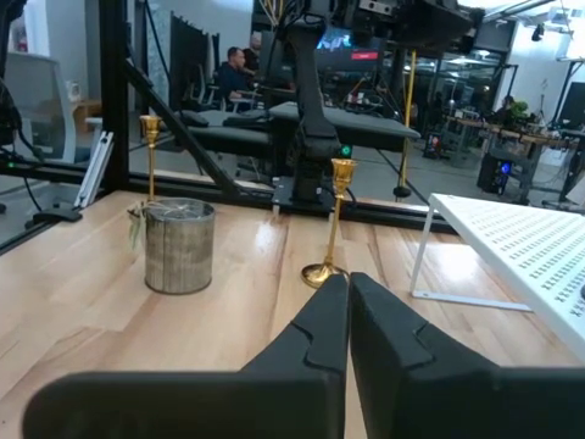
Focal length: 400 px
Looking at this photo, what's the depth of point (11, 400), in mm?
295 mm

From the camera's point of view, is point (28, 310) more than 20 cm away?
yes

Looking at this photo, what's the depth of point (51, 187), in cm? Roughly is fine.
79 cm

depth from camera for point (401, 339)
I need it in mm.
67 mm

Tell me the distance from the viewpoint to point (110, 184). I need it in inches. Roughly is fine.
30 in

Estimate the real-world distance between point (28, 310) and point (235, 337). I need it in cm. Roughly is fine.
20 cm

